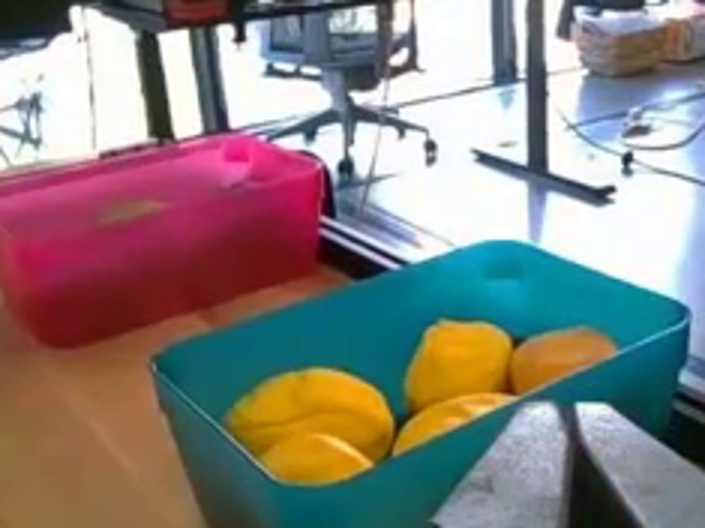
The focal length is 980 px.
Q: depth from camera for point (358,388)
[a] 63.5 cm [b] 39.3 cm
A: b
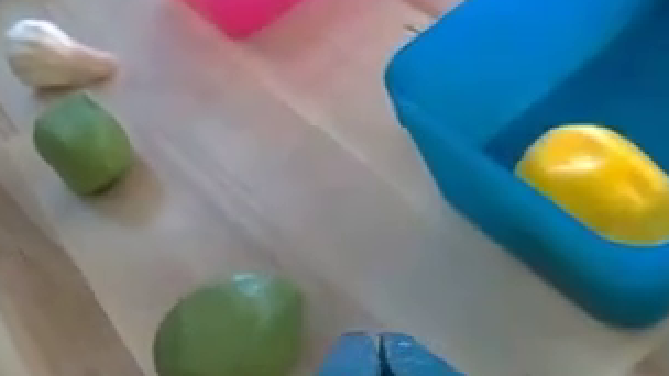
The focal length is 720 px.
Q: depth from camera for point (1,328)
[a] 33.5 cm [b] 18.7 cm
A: a
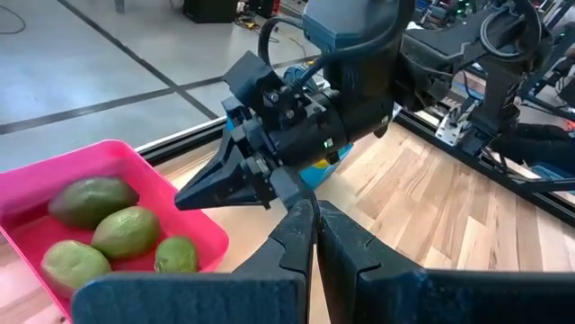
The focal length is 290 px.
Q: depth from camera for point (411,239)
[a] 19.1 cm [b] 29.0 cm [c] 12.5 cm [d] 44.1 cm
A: d
